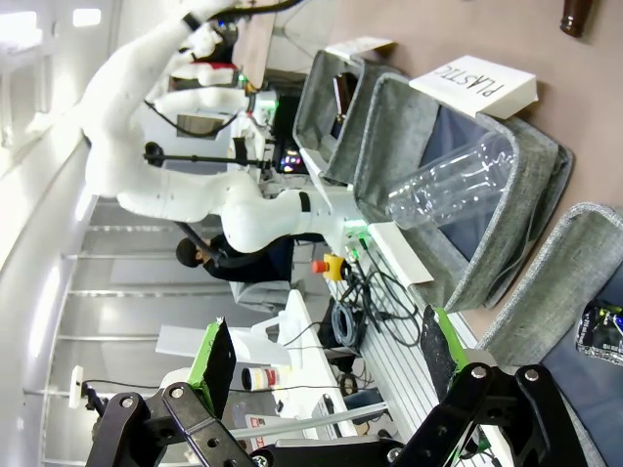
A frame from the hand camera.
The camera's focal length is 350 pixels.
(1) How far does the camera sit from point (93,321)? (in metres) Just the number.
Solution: 2.807
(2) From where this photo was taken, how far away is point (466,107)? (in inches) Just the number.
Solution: 12.5
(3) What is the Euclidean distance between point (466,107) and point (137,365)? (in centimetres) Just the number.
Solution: 318.5
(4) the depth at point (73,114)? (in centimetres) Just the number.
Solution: 298.1
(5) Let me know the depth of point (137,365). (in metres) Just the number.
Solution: 2.712
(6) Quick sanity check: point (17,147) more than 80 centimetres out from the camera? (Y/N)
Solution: Y
